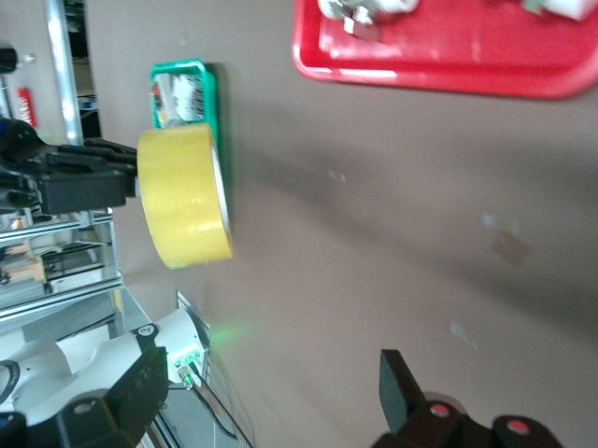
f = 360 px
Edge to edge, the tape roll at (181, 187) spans 5.4 cm.
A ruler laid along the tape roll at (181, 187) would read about 10.3 cm.
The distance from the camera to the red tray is 31.4 cm.
